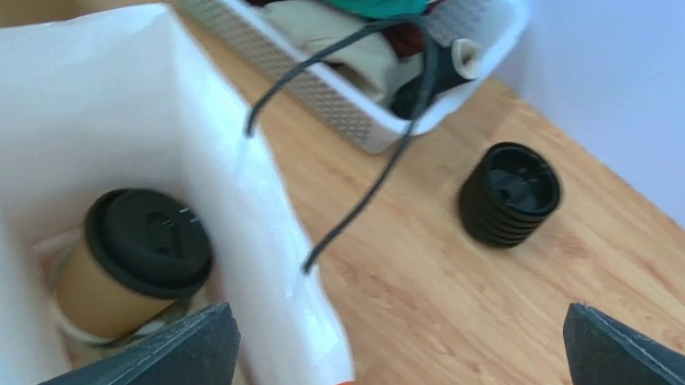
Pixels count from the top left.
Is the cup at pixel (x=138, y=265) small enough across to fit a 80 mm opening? no
